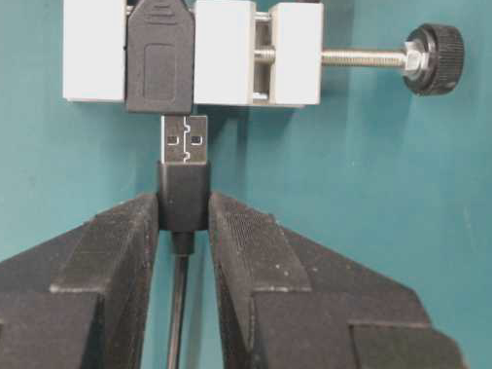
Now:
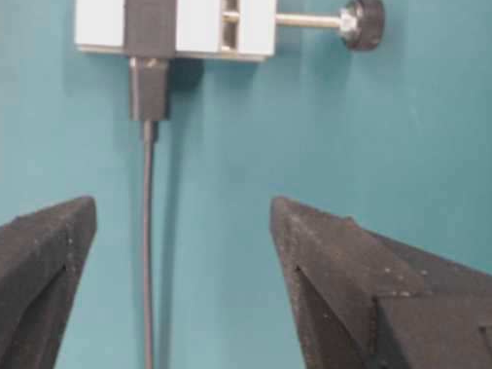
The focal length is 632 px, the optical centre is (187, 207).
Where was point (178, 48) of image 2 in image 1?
[196, 100]
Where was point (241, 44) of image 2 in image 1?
[277, 91]
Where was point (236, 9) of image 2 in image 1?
[270, 45]
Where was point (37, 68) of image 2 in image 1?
[16, 118]
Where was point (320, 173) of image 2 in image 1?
[370, 241]
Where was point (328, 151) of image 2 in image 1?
[380, 214]
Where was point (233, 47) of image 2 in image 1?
[266, 93]
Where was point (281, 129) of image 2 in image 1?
[323, 187]
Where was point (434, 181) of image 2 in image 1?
out of view
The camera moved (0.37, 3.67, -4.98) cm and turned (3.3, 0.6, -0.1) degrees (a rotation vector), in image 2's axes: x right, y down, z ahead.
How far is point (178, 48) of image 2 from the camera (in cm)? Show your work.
Same point in image 1: (196, 100)
Lens distortion: small
Corrected for the turn = (196, 100) rotated by (-3.3, -0.6, 0.1) degrees = (189, 137)
Parallax in y = 137 - 48 = 89 px
Pixels from centre = 137 - 207 = -70 px
Depth = (focal length · move down - pixels from centre · move ahead) / parallax = (632 · 3.67 - (-70) · (-4.98)) / 89 = (2319.44 - 348.6) / 89 = 1970.84 / 89 = 22.1 cm
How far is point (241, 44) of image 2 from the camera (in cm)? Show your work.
Same point in image 1: (277, 91)
Lens distortion: small
Corrected for the turn = (277, 91) rotated by (-3.3, -0.6, 0.1) degrees = (270, 129)
Parallax in y = 129 - 44 = 85 px
Pixels from centre = 129 - 207 = -78 px
Depth = (focal length · move down - pixels from centre · move ahead) / parallax = (632 · 3.67 - (-78) · (-4.98)) / 85 = (2319.44 - 388.44) / 85 = 1931 / 85 = 22.7 cm
